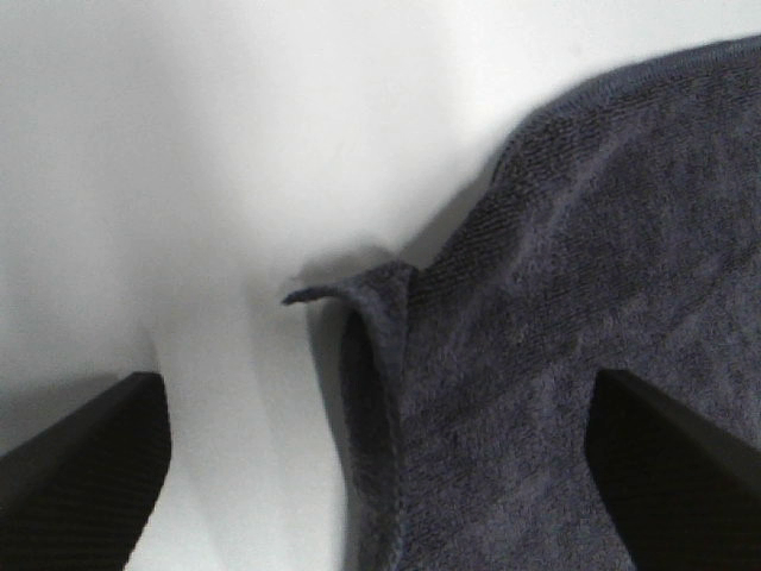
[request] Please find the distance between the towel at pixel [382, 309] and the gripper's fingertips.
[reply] Around 0.023 metres to the towel at pixel [382, 309].
